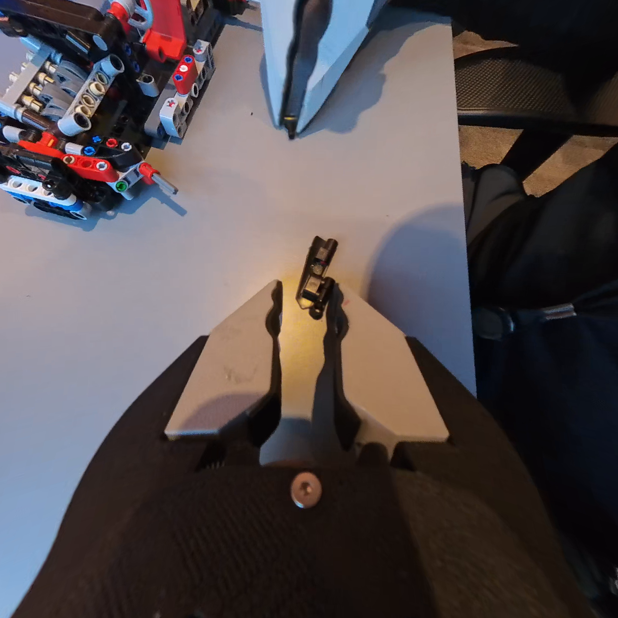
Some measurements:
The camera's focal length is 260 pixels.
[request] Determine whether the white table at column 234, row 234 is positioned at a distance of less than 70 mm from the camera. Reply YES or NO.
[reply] NO
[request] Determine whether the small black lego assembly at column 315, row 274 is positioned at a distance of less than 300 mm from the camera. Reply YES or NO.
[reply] YES
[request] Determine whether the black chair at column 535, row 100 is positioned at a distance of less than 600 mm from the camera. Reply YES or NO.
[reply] YES
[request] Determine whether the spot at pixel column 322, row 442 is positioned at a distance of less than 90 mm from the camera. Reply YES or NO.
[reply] NO
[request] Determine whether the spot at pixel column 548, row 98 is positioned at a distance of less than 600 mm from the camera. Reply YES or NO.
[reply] YES
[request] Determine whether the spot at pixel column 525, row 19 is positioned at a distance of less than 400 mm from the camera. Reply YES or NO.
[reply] YES
